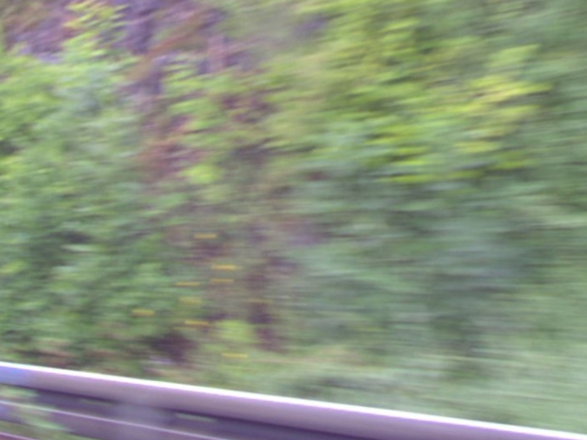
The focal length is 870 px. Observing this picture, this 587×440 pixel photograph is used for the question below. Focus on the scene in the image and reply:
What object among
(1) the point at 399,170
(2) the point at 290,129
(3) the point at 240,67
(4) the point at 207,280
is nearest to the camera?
(1) the point at 399,170

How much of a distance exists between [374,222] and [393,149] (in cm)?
48

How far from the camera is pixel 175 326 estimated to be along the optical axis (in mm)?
6658

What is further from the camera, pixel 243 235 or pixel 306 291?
pixel 243 235

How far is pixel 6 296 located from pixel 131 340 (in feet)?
4.41

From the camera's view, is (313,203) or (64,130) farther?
(64,130)

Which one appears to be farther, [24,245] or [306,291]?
[24,245]

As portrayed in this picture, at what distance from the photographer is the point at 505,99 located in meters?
6.03

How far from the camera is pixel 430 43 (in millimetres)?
6320

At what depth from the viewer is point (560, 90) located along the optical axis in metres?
5.86

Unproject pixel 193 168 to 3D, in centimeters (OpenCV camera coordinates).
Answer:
(-96, -48, 821)

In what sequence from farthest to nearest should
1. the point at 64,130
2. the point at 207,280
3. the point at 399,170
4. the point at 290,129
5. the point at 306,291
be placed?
the point at 64,130 → the point at 290,129 → the point at 207,280 → the point at 306,291 → the point at 399,170

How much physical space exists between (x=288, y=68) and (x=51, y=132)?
242 centimetres

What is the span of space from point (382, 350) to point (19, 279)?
3.99 metres

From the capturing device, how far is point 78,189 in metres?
7.49

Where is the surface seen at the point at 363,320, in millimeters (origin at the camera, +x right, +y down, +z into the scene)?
(408, 584, 5203)

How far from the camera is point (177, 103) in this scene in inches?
299

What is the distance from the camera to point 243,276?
22.3ft

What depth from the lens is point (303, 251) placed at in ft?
21.4

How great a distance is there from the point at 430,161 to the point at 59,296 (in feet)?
11.9

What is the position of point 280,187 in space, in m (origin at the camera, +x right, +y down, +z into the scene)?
(-0.12, -0.26, 7.24)

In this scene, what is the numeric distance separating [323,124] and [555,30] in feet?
6.51

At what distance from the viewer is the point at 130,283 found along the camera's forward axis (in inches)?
265
